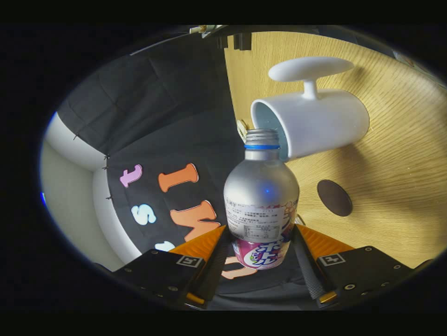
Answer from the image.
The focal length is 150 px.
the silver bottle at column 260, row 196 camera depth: 9.7 centimetres.
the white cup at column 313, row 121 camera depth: 7.8 centimetres.
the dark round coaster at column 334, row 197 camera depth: 17.2 centimetres.
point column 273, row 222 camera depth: 10.0 centimetres.
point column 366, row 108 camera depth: 6.9 centimetres.
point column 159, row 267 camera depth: 6.5 centimetres.
